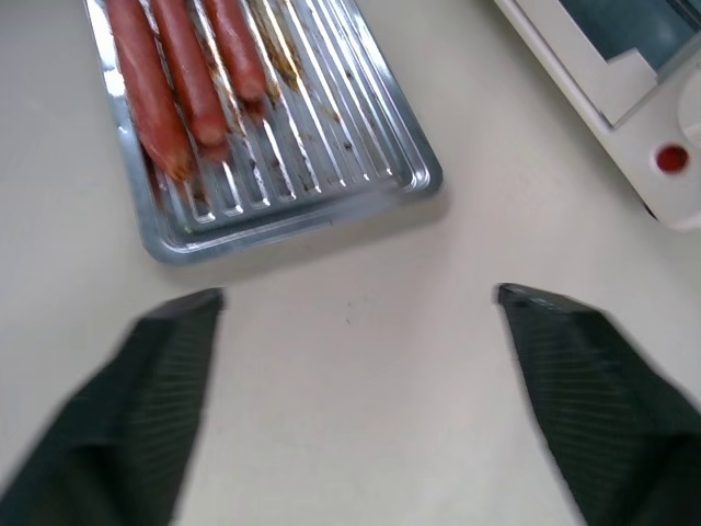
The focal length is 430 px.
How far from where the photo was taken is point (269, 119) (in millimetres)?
228

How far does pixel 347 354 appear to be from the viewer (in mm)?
188

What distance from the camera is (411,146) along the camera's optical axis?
23.0cm

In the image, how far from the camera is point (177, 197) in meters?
0.199

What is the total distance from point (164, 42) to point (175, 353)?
198mm

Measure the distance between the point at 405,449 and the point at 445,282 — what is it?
0.258 feet

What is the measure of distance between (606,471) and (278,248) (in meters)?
0.163

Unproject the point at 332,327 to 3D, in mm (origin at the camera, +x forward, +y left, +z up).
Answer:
(192, 6, -29)

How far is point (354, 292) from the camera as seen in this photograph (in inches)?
7.94

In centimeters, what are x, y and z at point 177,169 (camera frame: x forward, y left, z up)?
(19.7, 7.7, 4.3)

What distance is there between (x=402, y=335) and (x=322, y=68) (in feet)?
0.515

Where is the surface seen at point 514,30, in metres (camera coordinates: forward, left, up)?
(0.289, -0.114, 0.157)

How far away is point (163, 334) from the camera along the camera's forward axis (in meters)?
0.070

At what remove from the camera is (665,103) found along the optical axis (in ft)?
0.642

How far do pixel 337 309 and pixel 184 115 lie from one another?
11.9 centimetres

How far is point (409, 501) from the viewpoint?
16.8 centimetres

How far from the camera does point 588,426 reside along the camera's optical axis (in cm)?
6.7

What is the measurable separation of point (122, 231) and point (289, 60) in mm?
131
